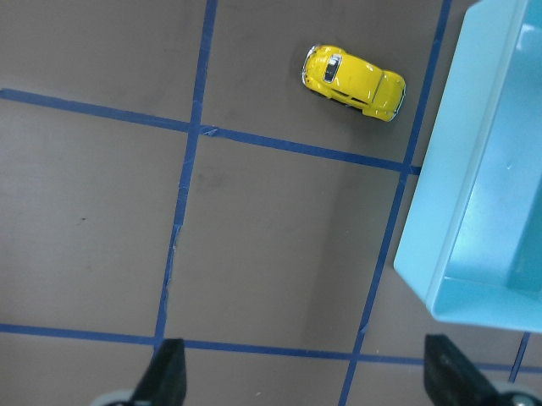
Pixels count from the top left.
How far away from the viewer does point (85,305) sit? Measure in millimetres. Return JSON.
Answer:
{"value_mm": 421}
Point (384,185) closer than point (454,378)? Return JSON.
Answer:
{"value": false}
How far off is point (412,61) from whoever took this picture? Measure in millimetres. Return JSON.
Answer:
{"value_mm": 419}
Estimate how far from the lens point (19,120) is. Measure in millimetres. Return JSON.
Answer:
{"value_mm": 369}
